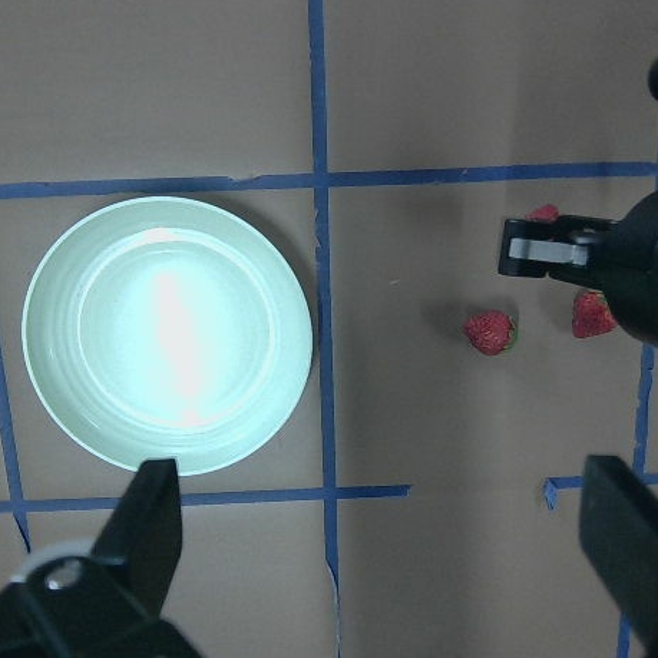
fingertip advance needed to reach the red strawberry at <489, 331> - 30 cm
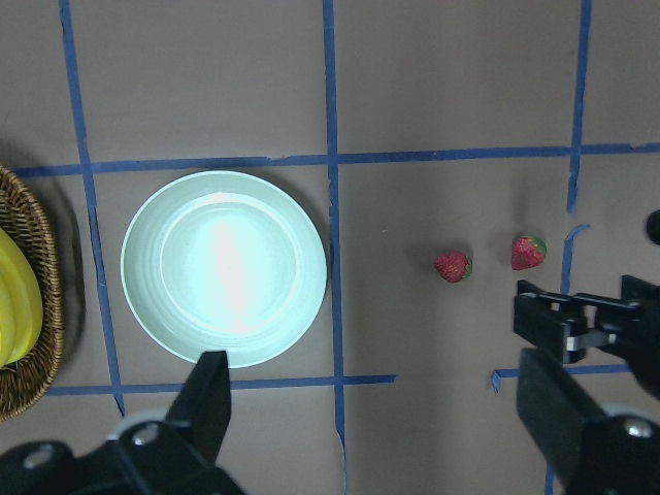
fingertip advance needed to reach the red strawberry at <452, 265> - 30 cm
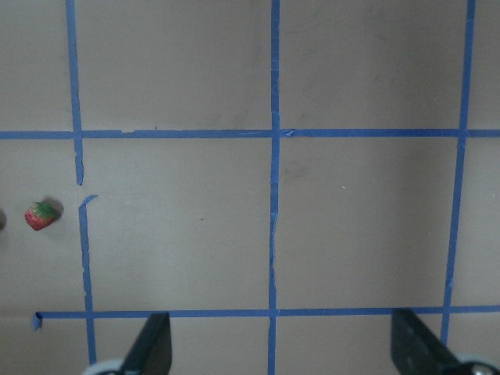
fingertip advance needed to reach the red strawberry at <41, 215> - 27 cm
